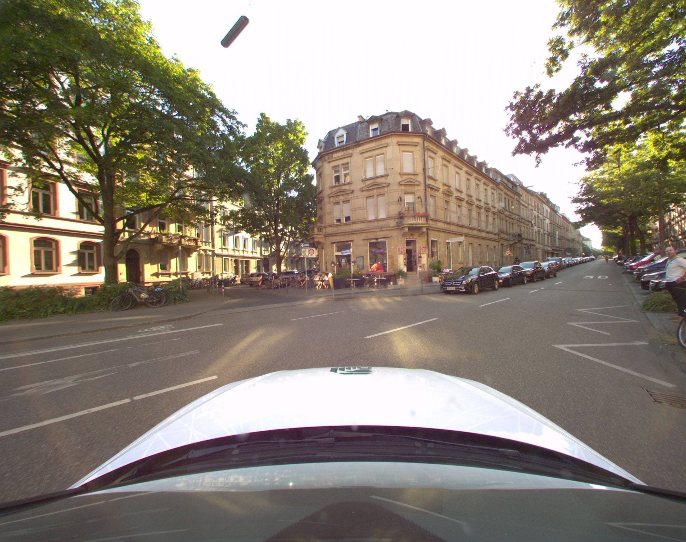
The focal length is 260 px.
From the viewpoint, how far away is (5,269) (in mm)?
15516

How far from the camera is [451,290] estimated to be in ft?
45.5

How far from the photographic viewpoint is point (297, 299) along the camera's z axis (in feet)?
47.9

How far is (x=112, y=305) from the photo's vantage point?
10980mm

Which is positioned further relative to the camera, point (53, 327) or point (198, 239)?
point (198, 239)

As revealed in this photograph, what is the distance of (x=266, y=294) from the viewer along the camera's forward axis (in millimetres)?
18023

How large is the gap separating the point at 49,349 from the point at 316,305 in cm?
814

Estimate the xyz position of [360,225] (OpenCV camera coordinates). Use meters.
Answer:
(1.10, -3.86, 22.97)

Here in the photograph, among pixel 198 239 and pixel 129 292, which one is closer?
pixel 129 292

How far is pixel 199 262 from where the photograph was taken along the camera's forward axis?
30696 millimetres

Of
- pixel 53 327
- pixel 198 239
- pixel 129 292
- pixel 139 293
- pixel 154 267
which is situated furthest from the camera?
pixel 198 239

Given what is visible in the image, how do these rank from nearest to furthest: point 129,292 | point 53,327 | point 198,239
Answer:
point 53,327
point 129,292
point 198,239

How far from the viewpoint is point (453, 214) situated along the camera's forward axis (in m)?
25.7

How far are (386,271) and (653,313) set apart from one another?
51.4 ft

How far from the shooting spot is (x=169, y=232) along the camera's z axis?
26407 millimetres

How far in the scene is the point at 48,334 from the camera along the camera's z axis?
755 centimetres

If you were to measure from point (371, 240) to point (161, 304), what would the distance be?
1566 centimetres

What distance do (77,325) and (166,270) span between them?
20.2m

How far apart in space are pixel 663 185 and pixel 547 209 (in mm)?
57164

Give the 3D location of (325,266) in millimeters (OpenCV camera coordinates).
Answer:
(-2346, -281, 26408)

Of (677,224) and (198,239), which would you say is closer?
(198,239)

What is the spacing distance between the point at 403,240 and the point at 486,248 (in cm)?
1649

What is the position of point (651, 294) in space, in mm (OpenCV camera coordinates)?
(9392, 776, 7947)
